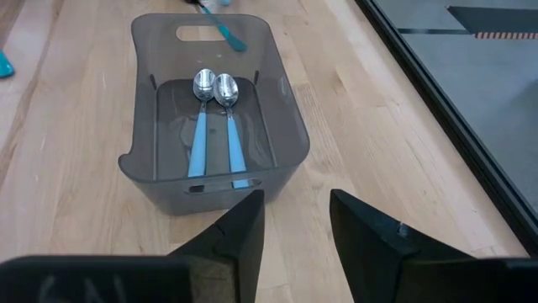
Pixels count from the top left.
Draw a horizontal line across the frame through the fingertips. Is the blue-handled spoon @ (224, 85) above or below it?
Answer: Above.
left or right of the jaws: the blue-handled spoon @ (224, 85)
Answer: Left.
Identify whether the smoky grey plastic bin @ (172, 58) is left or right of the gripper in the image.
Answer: Left.
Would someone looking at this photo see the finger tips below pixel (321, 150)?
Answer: Yes.
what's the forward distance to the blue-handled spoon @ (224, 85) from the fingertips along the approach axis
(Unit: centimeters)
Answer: 22.8 cm.
